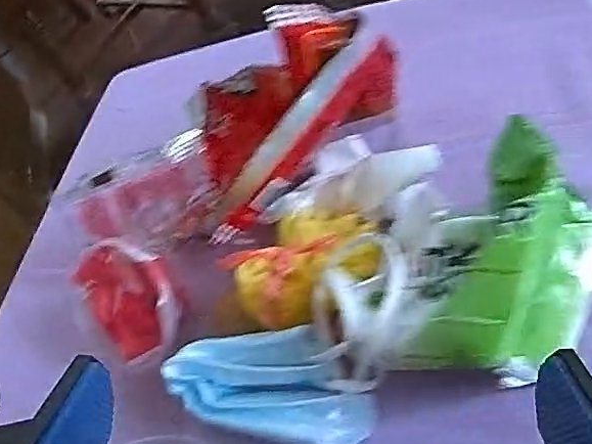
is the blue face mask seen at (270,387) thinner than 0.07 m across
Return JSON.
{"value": true}
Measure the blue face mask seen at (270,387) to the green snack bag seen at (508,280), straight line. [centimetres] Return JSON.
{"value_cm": 9.5}
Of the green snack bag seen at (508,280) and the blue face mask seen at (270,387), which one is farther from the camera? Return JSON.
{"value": "blue face mask"}
